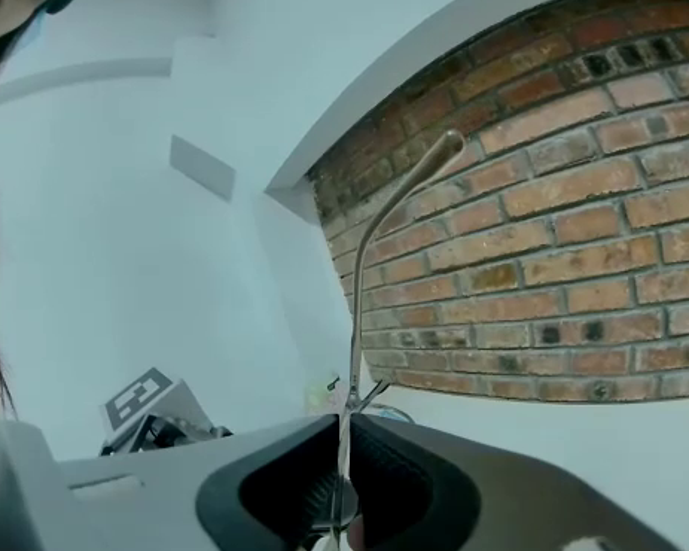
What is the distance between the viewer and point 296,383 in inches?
23.46

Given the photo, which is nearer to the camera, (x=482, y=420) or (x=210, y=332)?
(x=482, y=420)

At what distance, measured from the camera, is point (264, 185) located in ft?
2.016

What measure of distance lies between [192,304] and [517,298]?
0.730 meters

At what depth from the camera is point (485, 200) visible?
1.193 ft

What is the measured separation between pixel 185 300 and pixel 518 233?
2.449 ft

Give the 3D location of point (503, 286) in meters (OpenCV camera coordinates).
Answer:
(0.294, 0.014, 0.363)

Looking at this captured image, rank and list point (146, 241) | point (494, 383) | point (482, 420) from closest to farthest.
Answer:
point (482, 420)
point (494, 383)
point (146, 241)

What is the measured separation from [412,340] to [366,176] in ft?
1.414

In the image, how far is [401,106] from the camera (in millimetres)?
437

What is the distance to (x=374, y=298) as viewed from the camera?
0.614 meters

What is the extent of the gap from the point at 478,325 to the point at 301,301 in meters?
0.469

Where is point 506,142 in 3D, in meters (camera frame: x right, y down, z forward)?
(0.275, -0.239, 0.315)

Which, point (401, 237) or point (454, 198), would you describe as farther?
point (401, 237)

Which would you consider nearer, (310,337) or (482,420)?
(482,420)

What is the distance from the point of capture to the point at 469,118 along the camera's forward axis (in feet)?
1.142

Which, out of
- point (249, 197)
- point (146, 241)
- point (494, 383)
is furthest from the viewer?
point (249, 197)

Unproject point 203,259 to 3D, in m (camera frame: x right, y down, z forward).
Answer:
(-0.378, -0.050, 0.549)

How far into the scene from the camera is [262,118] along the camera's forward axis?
1.755ft

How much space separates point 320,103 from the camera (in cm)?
39.2

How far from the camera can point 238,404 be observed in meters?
0.513

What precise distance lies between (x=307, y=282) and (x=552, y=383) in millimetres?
656

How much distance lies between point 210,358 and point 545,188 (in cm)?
79.8
